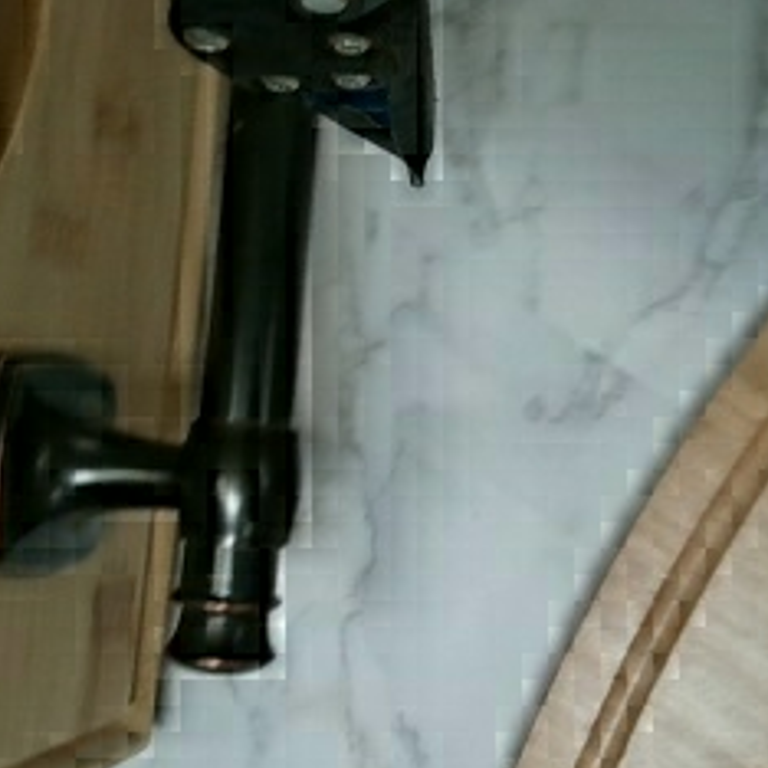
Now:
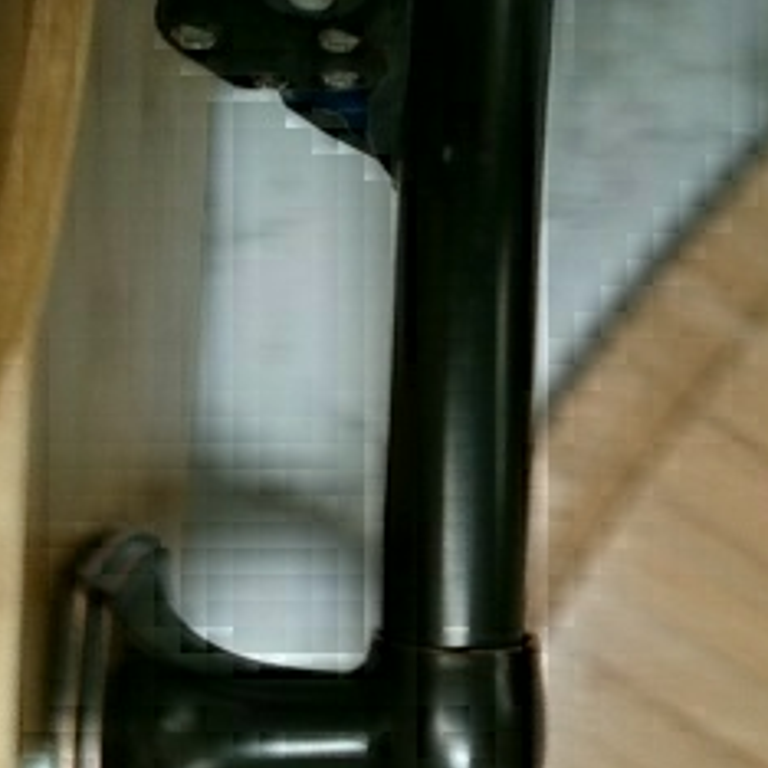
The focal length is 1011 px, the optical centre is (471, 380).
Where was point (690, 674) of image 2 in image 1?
out of view
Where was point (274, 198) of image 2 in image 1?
[544, 191]
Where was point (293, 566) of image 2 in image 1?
[553, 462]
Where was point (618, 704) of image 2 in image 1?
out of view
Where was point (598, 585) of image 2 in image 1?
out of view
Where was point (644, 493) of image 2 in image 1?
out of view
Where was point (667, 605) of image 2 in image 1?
out of view
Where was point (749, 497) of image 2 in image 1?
out of view
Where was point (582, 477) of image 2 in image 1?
out of view
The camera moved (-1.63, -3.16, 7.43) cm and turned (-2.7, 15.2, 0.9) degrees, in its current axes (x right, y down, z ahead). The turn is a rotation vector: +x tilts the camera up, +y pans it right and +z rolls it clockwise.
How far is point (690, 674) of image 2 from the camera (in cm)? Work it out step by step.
Same point in image 1: out of view, so can't triangulate
Depth by eye ≈ 22.2 cm
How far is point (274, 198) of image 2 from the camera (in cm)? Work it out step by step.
Same point in image 1: (544, 191)
Lens distortion: small
Without the rotation = (544, 191) rotated by (2.7, -15.2, -0.9) degrees = (269, 138)
Shift in y = 138 − 198 = -60 px
Pixels from centre = 138 − 380 = -242 px
Depth = (focal length × move down − pixels from centre × move ahead) ÷ shift = (1011 × (-3.16) − (-242) × 7.43) ÷ (-60) = (-3194.76 − (-1798.06)) ÷ (-60) = -1396.7 ÷ (-60) = 23.3 cm
